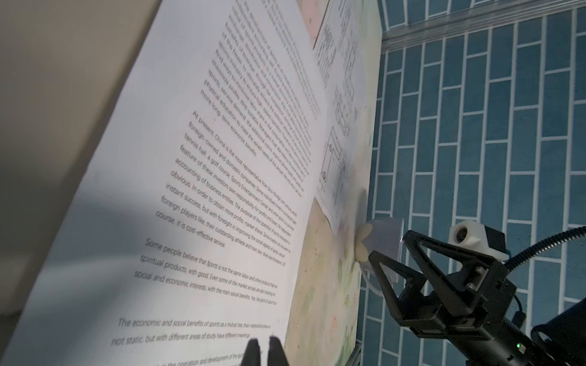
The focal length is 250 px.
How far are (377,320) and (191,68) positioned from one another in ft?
2.209

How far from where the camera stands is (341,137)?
37.9 centimetres

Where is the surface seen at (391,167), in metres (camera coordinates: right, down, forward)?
(0.247, -0.033, 0.668)

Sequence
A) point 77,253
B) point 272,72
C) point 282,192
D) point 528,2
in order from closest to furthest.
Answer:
point 77,253 < point 272,72 < point 282,192 < point 528,2

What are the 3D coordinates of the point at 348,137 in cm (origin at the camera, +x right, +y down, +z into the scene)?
(8.4, -6.5, 41.2)

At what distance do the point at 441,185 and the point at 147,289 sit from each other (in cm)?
65.9

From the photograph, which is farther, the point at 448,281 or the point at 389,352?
the point at 389,352

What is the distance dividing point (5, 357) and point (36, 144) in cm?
5.9

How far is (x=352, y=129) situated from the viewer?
1.424 ft

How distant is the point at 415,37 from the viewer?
68.2cm

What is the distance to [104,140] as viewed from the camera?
3.28 inches

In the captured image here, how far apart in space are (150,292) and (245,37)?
14.7 cm

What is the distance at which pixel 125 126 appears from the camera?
0.296 feet

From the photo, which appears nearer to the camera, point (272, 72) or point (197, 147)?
point (197, 147)

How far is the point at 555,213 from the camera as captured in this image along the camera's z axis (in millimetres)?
537

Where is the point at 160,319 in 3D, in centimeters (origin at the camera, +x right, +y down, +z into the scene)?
(-6.3, 6.1, 10.7)

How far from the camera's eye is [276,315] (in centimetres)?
21.0

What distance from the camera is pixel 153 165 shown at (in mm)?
101

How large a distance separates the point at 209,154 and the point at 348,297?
436mm

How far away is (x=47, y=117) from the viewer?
6.9cm

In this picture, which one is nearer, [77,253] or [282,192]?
[77,253]

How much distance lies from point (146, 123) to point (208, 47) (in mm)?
56

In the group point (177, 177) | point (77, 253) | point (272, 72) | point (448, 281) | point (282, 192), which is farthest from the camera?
point (448, 281)
